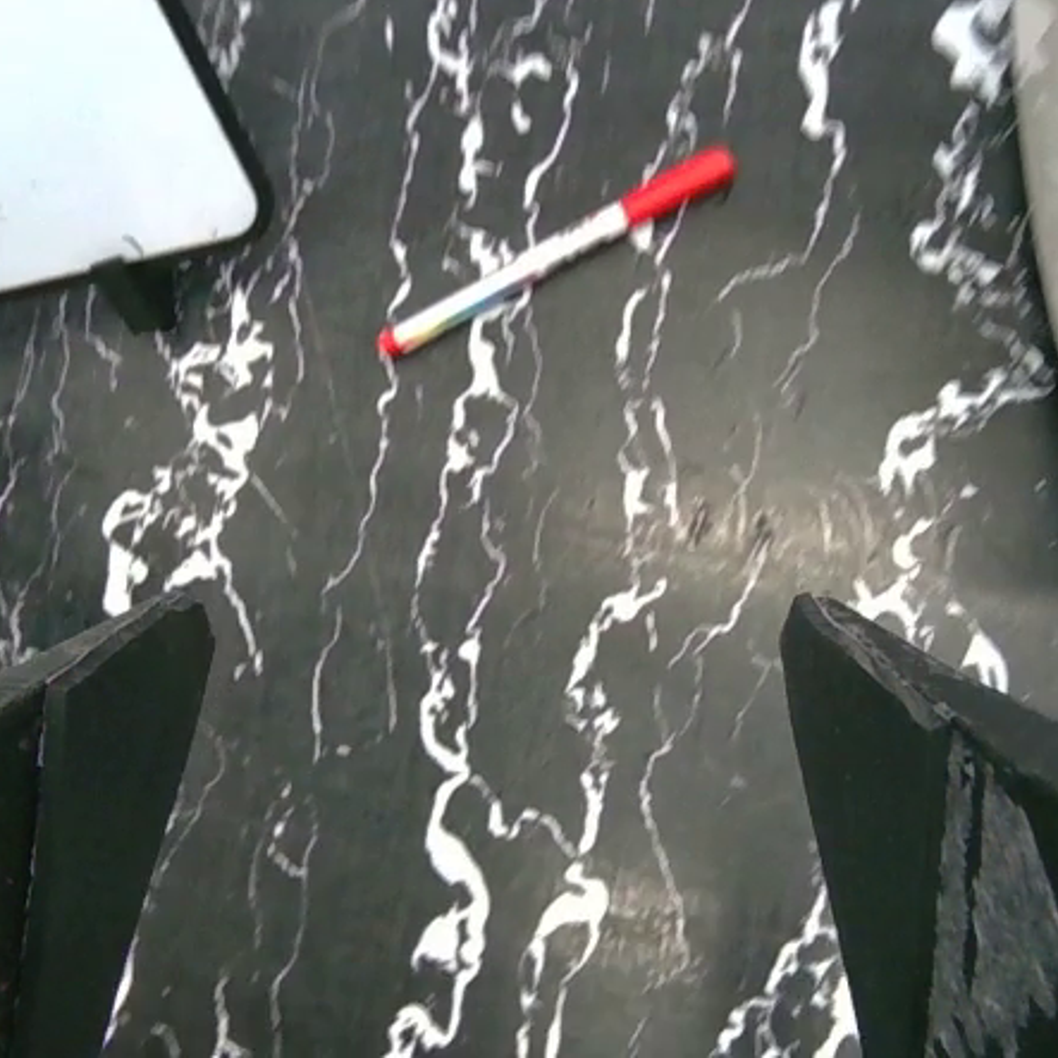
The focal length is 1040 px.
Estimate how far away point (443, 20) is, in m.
0.407
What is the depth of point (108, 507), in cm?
40.1
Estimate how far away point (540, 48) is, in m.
0.396
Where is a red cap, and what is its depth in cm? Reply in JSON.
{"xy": [708, 168], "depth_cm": 36.3}
